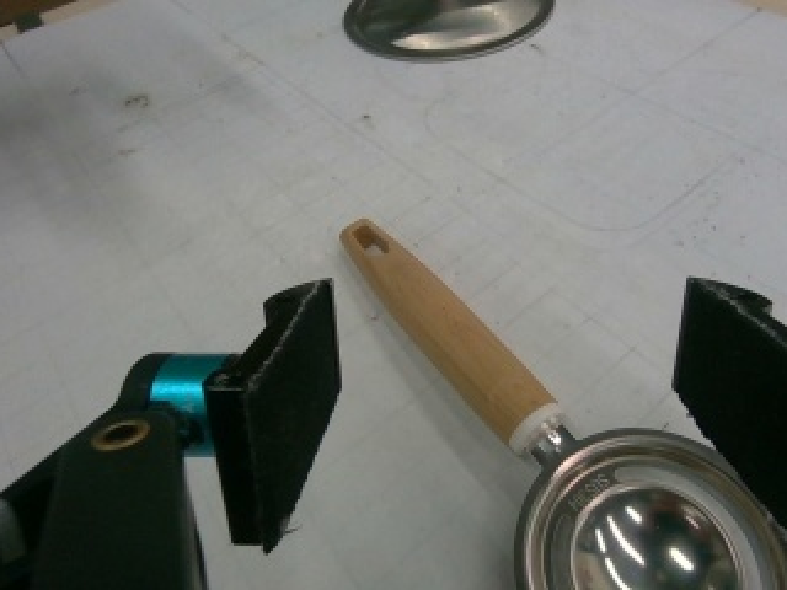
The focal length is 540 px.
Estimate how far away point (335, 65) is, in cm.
34.1
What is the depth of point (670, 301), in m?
0.20
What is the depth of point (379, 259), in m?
0.21
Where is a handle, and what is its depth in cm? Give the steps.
Position in the image: (480, 365)
Endpoints: (424, 350), (470, 309)
Apparent span = sqrt((470 - 424)^2 + (350 - 309)^2) = 62 px
Physical span: about 2.1 cm
Distance = focal length * physical span / apparent span = 540 * 2.1 / 62 = 18.3 cm
